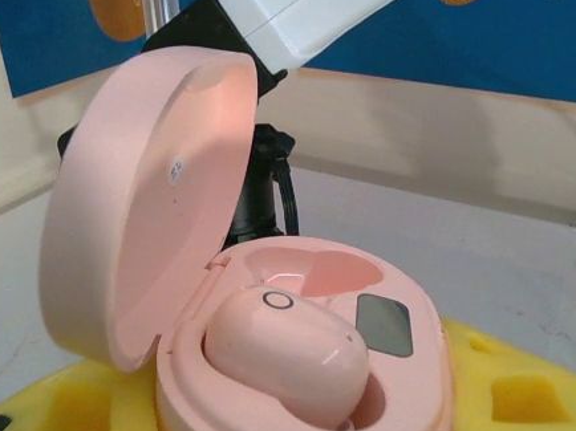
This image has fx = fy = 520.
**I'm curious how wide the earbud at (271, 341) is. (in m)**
Approx. 0.014 metres

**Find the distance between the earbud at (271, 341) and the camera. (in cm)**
Approx. 6.9 centimetres

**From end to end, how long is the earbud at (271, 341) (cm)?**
Approx. 2.3 centimetres

